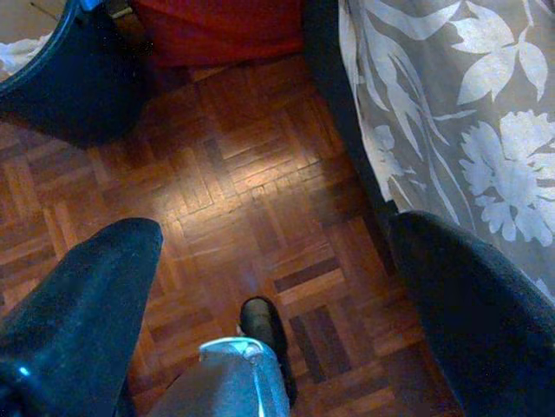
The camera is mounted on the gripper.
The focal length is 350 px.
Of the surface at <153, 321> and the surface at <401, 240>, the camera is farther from the surface at <153, 321>.
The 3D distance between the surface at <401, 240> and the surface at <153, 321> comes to 65.0 cm.
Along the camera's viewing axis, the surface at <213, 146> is 67.2 cm out.
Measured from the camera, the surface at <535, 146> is 23.4 cm away.
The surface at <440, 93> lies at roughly 28.2 cm from the camera.
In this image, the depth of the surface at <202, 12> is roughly 54.7 cm.
